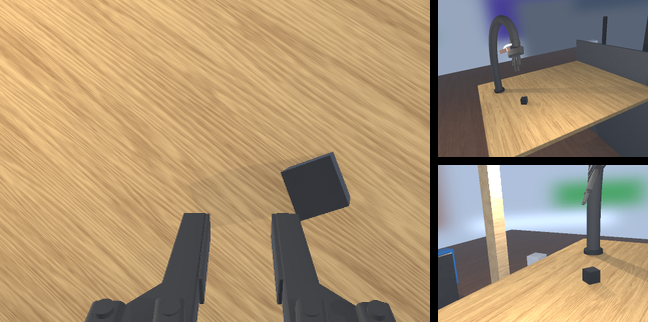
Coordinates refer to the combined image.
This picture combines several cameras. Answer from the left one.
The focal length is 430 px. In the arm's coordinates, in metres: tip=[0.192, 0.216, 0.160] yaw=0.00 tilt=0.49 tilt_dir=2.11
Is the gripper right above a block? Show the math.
Block: at (316, 186)
Spot straight below the gripper: (312, 162)
Error right in the image ≈ 0.003 m
Error up in the image ≈ -0.020 m
Image right, in the arm's axes = (cos(yaw), sin(yaw)) = (cos(0.00), sin(0.00)) = (1.000, 0.000)
Image up, in the arm's axes = (-sin(yaw), cos(yaw)) = (0.000, 1.000)
Move = error right * image right + error up * image up = 0.003 * (1.000, 0.000) + (-0.020) * (0.000, 1.000) = (0.003, -0.020) m
New position = tip + move = (0.192, 0.216) + (0.003, -0.020) = (0.195, 0.196) m
Length of the move = sqrt(0.003^2 + (-0.020)^2) = 0.02022 m
Lined up (within 0.02 m)? 0.02022 >= 0.02, so no
